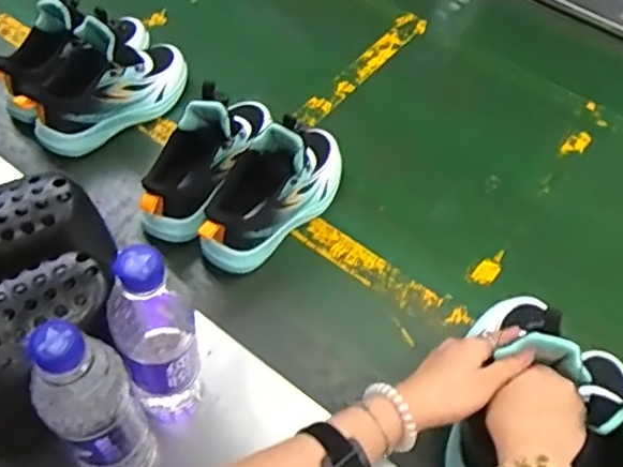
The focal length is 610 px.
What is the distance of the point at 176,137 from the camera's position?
2.179 feet

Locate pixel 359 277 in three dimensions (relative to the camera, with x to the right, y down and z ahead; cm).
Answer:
(5.4, 5.0, 70.0)

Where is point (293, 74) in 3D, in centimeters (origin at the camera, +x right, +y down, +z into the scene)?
(-2.8, -24.1, 92.8)

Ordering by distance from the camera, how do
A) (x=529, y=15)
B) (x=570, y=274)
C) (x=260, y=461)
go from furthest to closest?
(x=529, y=15)
(x=570, y=274)
(x=260, y=461)

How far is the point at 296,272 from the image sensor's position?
2.303 ft

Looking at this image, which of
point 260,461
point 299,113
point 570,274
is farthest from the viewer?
point 299,113

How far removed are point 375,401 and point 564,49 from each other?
793 mm

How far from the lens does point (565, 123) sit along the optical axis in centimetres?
87.0

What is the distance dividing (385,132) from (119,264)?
519 millimetres

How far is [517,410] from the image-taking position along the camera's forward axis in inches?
19.72

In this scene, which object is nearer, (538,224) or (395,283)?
(395,283)

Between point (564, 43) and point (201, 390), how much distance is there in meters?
0.847

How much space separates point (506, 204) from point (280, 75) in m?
0.380

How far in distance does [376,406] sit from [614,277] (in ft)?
1.373

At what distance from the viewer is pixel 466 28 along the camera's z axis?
1.149m

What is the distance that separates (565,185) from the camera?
80.4cm

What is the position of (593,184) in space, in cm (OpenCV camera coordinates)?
(36.2, -6.3, 81.1)

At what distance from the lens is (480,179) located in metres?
0.801

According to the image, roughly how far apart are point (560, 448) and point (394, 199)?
369mm

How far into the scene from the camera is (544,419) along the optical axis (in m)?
0.489

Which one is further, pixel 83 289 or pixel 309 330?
pixel 309 330

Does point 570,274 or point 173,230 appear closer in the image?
point 173,230

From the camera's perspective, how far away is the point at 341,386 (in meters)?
0.626
